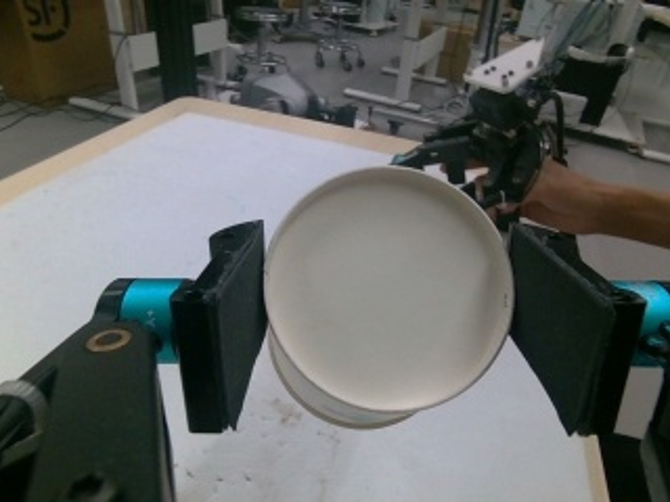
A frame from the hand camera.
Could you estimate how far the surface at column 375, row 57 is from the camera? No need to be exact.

369 cm

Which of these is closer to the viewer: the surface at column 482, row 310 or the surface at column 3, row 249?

the surface at column 482, row 310

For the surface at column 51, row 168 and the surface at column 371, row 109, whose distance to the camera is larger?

the surface at column 371, row 109

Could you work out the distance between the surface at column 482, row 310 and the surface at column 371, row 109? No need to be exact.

251 cm

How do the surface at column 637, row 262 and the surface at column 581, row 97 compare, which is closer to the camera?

the surface at column 637, row 262

